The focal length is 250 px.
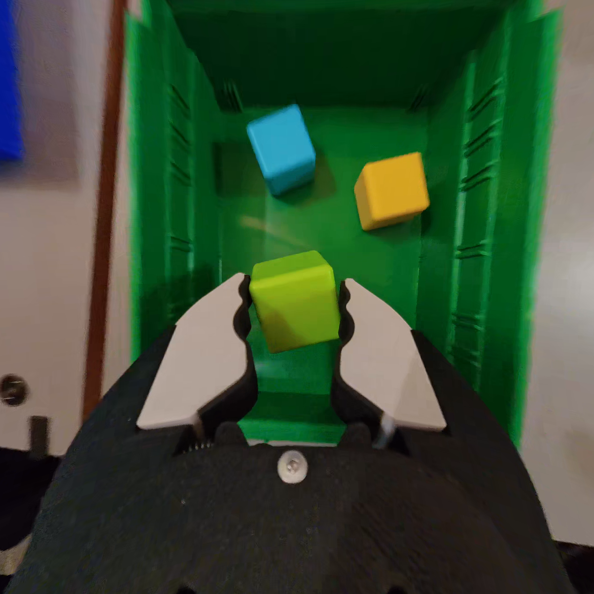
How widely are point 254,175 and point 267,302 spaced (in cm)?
15.9

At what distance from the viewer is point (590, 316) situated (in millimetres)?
224

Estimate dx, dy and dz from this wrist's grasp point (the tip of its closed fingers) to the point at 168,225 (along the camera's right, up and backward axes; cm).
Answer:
(-8.1, 3.6, -1.5)

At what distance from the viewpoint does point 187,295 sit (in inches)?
7.24

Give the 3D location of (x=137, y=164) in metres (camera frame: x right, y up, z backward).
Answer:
(-0.086, 0.071, -0.133)

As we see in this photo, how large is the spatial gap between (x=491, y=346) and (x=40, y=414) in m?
0.408

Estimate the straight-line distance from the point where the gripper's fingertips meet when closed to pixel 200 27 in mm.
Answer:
174

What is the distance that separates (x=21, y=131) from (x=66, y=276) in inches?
5.75

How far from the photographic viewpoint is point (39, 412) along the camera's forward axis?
25.9cm

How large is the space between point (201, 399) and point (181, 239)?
0.137 meters

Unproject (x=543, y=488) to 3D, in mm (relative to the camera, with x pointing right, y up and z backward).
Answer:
(232, -180, -234)

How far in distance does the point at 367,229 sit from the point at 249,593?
218mm

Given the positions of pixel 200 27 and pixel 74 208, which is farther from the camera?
pixel 74 208

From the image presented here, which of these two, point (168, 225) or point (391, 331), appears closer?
point (391, 331)

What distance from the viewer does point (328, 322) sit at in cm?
12.8

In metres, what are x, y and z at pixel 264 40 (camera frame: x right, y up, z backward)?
(-0.022, 0.171, -0.167)

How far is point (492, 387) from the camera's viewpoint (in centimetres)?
14.6

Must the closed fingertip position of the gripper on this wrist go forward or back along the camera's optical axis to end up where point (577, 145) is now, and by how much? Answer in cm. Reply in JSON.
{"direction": "forward", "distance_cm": 7.2}

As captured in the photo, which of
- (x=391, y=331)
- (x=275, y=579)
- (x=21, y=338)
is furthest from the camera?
(x=21, y=338)

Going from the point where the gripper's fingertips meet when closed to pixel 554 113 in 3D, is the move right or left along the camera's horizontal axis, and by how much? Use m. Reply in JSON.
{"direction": "right", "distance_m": 0.224}

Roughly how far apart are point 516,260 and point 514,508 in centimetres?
12.9

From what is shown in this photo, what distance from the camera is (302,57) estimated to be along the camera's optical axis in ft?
0.580

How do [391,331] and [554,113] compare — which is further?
[554,113]

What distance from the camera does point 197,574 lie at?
38 millimetres

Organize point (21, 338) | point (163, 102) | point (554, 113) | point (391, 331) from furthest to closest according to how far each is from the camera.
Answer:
1. point (21, 338)
2. point (554, 113)
3. point (163, 102)
4. point (391, 331)

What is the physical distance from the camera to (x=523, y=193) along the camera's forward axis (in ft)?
0.427

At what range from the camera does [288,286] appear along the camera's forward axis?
0.119 m
